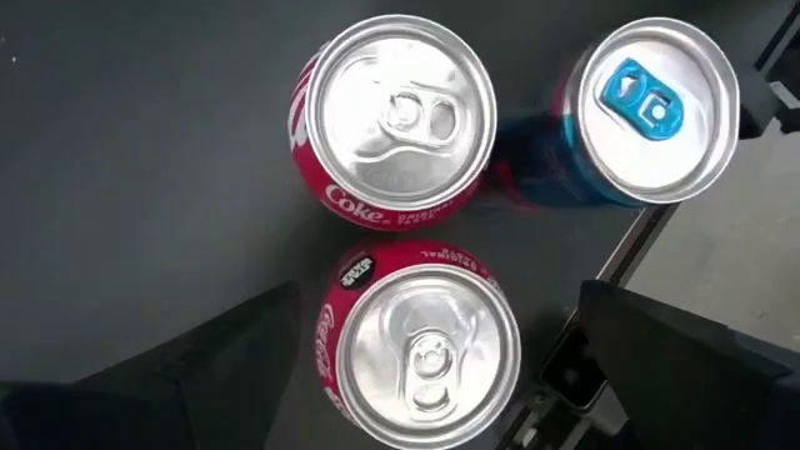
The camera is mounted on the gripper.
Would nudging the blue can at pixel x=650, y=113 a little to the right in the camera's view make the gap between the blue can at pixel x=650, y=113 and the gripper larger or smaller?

Larger

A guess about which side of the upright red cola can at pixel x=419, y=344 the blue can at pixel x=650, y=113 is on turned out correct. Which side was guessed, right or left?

Right

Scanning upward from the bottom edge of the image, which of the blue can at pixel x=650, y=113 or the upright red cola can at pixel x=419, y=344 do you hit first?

The upright red cola can

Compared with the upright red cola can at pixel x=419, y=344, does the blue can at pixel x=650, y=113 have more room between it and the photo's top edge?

No

